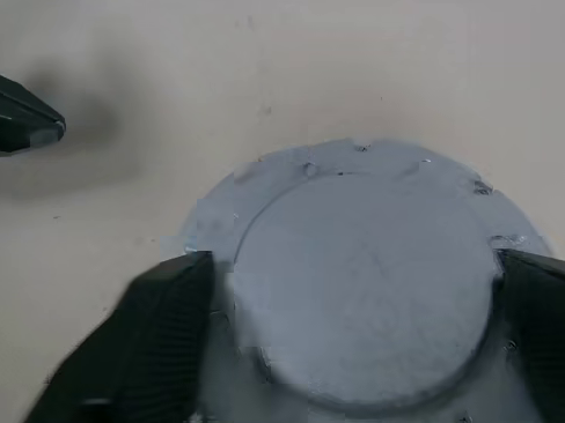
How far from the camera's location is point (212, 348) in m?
0.092

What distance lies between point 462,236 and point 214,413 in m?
0.061

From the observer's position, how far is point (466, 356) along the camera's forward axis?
0.271ft

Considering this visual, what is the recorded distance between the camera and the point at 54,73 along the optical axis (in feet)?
0.689

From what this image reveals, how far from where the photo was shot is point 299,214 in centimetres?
10.1

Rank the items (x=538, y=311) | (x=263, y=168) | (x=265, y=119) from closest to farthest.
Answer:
(x=538, y=311) → (x=263, y=168) → (x=265, y=119)

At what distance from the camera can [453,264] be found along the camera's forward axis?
91mm

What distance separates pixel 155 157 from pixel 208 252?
0.087 meters

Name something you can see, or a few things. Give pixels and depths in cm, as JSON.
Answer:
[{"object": "light-grey lid", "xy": [359, 333], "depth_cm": 8.5}]

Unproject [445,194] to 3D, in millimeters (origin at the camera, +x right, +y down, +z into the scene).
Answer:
(37, -4, 103)

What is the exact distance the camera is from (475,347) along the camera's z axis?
0.084m

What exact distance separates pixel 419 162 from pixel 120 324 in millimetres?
82

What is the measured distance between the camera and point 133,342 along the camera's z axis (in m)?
0.064

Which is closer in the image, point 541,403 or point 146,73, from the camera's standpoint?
point 541,403

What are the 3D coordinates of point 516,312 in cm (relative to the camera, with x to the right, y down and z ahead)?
(4.5, 1.9, 8.6)

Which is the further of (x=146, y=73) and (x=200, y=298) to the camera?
(x=146, y=73)

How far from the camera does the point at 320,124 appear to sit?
0.594 ft

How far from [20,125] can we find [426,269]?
0.136 m
